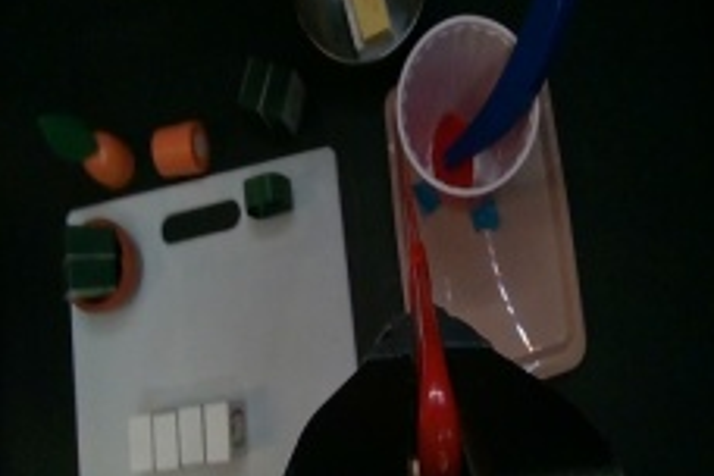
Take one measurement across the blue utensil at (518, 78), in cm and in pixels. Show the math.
Physical span ≈ 2.6 cm
Edges: (505, 71), (541, 90)
Span in pixels = √((541 − 505)² + (90 − 71)²) = 41 px
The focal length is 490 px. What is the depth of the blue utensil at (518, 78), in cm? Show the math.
Depth = focal length × physical span / span in pixels = 490 × 2.6 / 41 = 31.1 cm
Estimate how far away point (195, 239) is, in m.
0.486
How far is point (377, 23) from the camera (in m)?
0.455
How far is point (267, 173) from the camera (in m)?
0.441
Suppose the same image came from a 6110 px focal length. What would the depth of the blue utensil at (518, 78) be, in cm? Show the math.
Depth = focal length × physical span / span in pixels = 6110 × 2.6 / 41 = 387.5 cm
